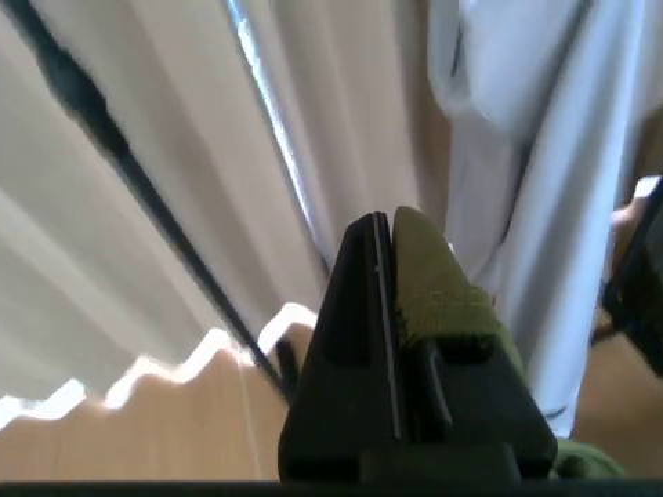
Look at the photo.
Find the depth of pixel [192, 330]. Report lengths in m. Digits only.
1.108
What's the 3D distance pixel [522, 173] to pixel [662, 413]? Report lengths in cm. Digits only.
73.3
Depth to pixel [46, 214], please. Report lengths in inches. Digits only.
28.9
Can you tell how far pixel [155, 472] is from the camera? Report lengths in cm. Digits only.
102.1
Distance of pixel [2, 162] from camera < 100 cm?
Yes.
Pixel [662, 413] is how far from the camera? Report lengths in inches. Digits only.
33.8
